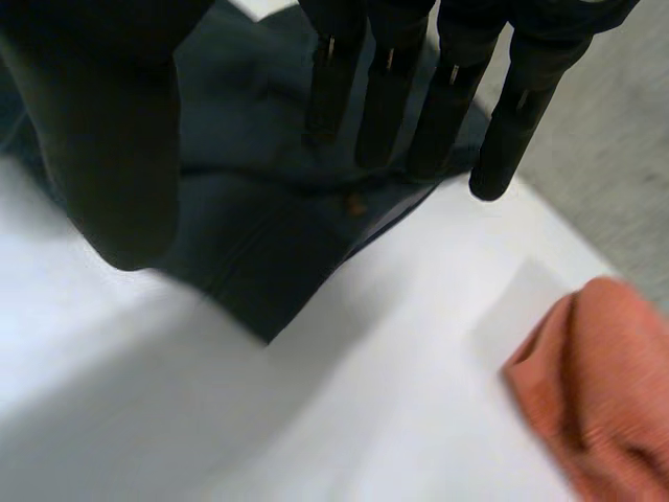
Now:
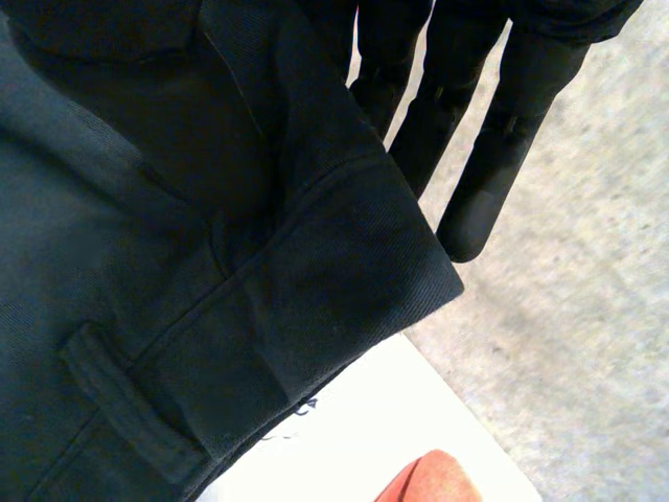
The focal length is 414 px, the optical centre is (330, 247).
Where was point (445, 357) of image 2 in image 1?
[575, 196]
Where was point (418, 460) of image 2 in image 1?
[575, 292]
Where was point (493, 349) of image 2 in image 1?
[645, 180]
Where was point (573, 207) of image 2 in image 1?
out of view
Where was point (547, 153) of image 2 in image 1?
out of view
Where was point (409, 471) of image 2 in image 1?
[566, 302]
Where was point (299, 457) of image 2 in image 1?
[439, 275]
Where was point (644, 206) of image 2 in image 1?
out of view
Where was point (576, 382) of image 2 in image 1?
out of view
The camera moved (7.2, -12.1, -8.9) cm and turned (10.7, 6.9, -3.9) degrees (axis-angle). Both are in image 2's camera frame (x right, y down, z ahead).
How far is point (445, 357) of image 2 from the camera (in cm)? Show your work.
Same point in image 1: (575, 196)
Lens distortion: small
With the camera's turn undone = (575, 196) rotated by (-10.7, -6.9, 3.9) degrees = (512, 288)
Shift in y = 288 − 357 = -69 px
Pixels from centre = 288 − 247 = 41 px
Depth = (focal length × move down − pixels from centre × move ahead) / shift = (414 × (-12.1) − 41 × (-8.9)) / (-69) = (-5009.4 − (-364.9)) / (-69) = -4644.5 / (-69) = 67.3 cm
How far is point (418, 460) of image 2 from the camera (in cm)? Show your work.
Same point in image 1: (575, 292)
Lens distortion: small
With the camera's turn undone = (575, 292) rotated by (-10.7, -6.9, 3.9) degrees = (514, 382)
Shift in x = 514 − 418 = 96 px
Pixels from centre = 514 − 330 = 184 px
Depth = (focal length × move right − pixels from centre × move ahead) / shift = (414 × 7.2 − 184 × (-8.9)) / 96 = (2980.8 − (-1637.6)) / 96 = 4618.4 / 96 = 48.1 cm
